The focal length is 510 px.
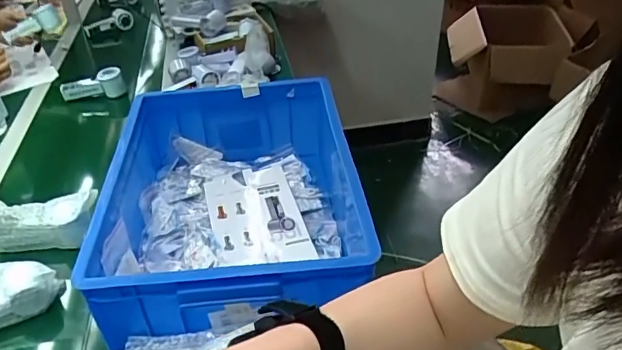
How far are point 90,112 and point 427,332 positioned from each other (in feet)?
3.69

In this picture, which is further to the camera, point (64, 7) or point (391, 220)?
point (391, 220)

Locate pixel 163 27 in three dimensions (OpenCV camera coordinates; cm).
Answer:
(-41.1, -41.0, 142.0)

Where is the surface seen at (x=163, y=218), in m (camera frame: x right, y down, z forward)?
(-0.236, 0.069, 0.811)

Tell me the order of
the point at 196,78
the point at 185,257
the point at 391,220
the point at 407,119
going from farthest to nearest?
1. the point at 407,119
2. the point at 391,220
3. the point at 196,78
4. the point at 185,257

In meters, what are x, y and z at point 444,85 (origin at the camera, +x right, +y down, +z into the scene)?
(0.601, -0.403, 2.382)

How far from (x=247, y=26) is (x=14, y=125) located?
0.63m

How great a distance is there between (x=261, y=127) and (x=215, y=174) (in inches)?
4.81

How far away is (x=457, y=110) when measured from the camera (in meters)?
2.40

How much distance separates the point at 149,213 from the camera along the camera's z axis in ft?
2.69

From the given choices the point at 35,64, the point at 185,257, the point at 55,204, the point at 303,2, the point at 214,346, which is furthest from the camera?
the point at 303,2

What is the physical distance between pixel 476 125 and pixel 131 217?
1.83 metres

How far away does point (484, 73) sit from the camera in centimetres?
242.3

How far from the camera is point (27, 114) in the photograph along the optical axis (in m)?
1.23

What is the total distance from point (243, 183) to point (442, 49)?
1.73 m

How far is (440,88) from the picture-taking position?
7.695 feet

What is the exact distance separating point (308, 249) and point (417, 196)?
146.1cm

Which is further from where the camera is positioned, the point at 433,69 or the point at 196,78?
the point at 433,69

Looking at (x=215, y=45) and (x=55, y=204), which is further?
(x=215, y=45)

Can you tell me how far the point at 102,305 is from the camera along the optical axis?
22.29 inches

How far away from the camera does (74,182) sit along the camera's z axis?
1.51 m

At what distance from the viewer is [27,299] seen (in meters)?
0.70

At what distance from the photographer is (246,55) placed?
1202mm
